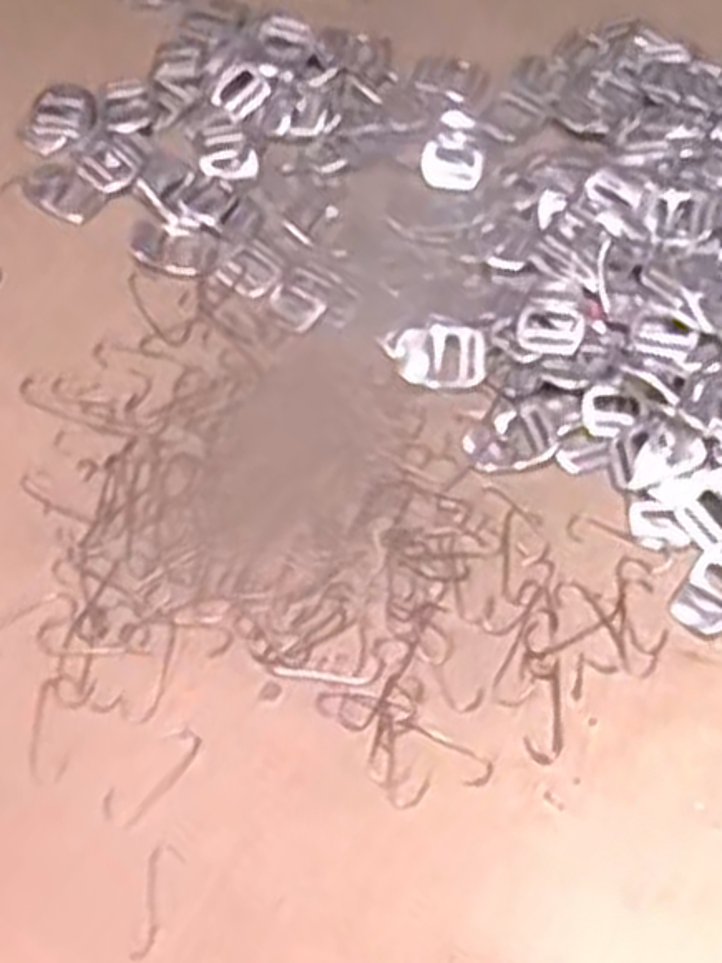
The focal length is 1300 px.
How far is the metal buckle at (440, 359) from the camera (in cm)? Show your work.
Edge pixels: (382, 348), (487, 348)
Real size: about 4.6 cm
Apparent size = 487 - 382 = 105 px
Distance from the camera = focal length * real size / apparent size = 1300 * 4.6 / 105 = 57.0 cm
